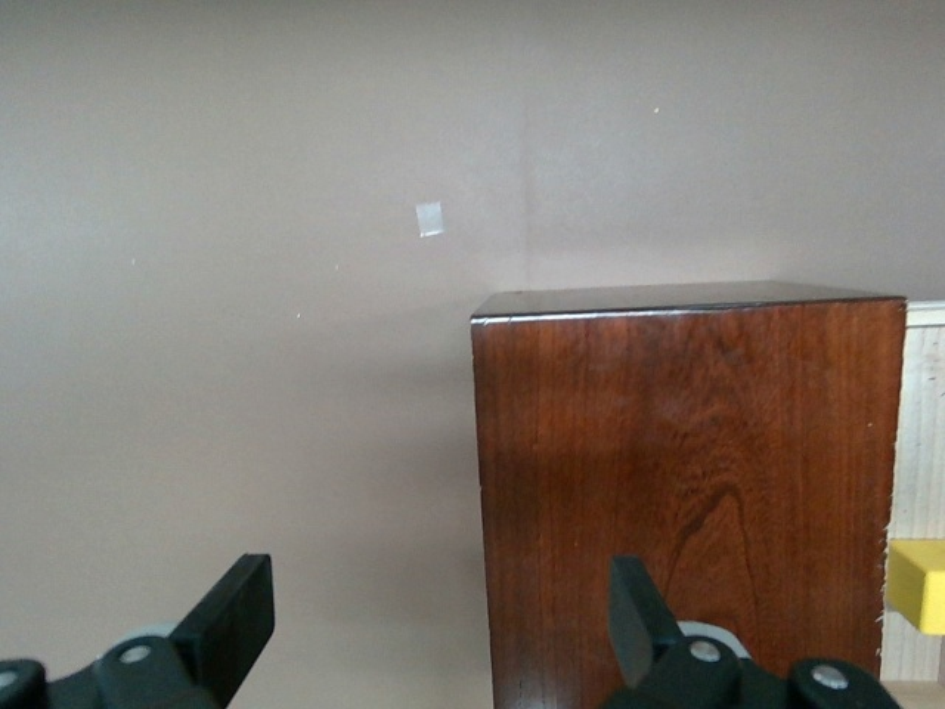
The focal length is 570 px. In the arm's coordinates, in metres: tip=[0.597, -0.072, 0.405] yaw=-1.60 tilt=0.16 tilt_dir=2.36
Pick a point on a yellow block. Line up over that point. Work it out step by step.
Yellow block: at (917, 560)
Going straight down, the gripper lands at: (495, 394)
Error right in the picture ≈ 0.295 m
Error up in the picture ≈ -0.130 m
Picture right, in the arm's axes = (cos(yaw), sin(yaw)) = (cos(-1.60), sin(-1.60)) = (-0.029, -1.000)
Picture up, in the arm's axes = (-sin(yaw), cos(yaw)) = (1.000, -0.029)
Move = error right × picture right + error up × picture up = 0.295 × (-0.029, -1.000) + (-0.130) × (1.000, -0.029) = (-0.139, -0.291) m
New position = tip + move = (0.597, -0.072) + (-0.139, -0.291) = (0.458, -0.363) m
Distance to move = √((-0.139)² + (-0.291)²) = 0.322 m
Lined up before moving (within 0.02 m)? 0.322 ≥ 0.02, so no
